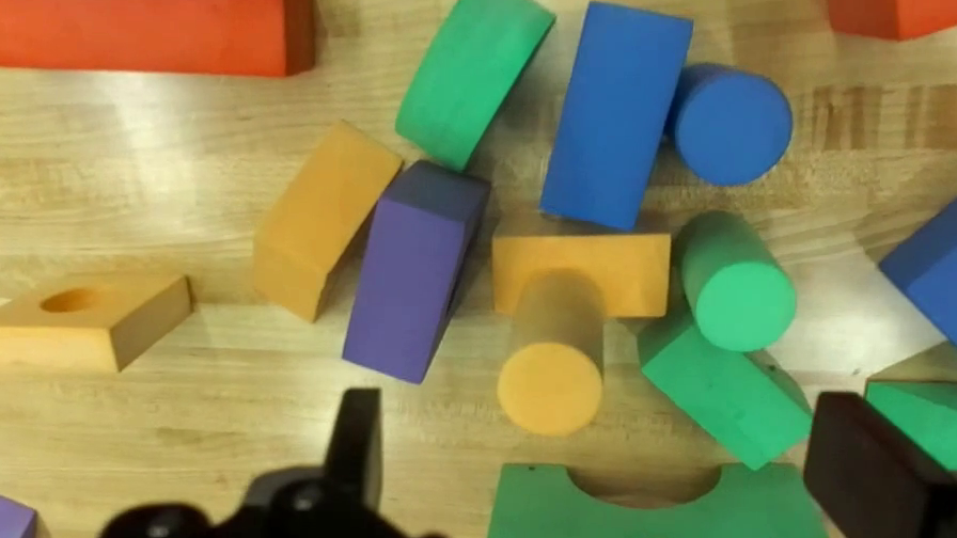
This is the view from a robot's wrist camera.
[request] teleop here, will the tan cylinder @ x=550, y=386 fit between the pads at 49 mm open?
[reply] yep
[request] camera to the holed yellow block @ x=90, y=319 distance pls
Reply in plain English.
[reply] It's about 358 mm away.
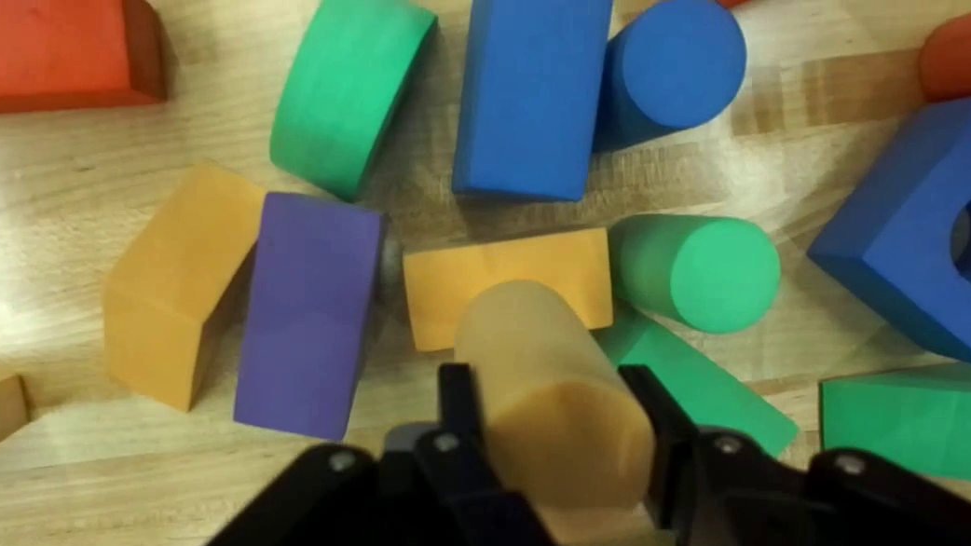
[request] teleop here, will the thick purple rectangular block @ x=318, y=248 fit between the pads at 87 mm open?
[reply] yep
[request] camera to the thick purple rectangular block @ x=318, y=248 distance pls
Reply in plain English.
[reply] It's about 208 mm away.
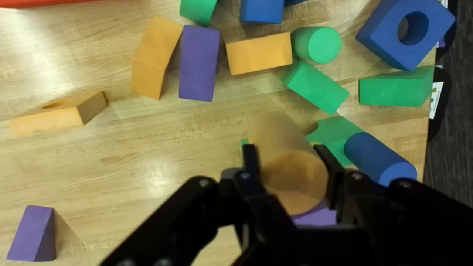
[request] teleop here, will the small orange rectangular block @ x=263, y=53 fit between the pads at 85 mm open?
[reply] yep
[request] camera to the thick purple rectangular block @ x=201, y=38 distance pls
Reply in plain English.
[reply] It's about 268 mm away.
